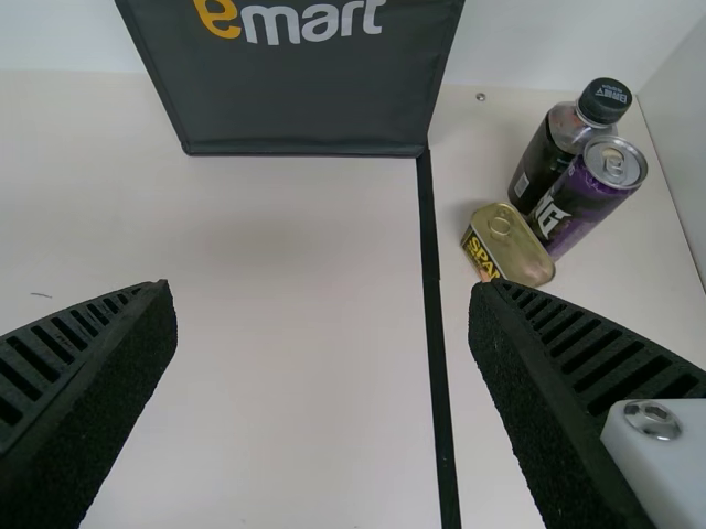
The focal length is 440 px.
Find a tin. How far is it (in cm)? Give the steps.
Position in the image: (510, 244)
Edges: (478, 269), (532, 232)
Span in pixels = √((532 - 478)² + (269 - 232)²) = 65 px
Actual span ≈ 6.7 cm
Depth = focal length × actual span / span in pixels = 440 × 6.7 / 65 = 45.4 cm
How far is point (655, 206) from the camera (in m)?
0.53
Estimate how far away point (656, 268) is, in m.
0.49
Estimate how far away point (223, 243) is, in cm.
47.8
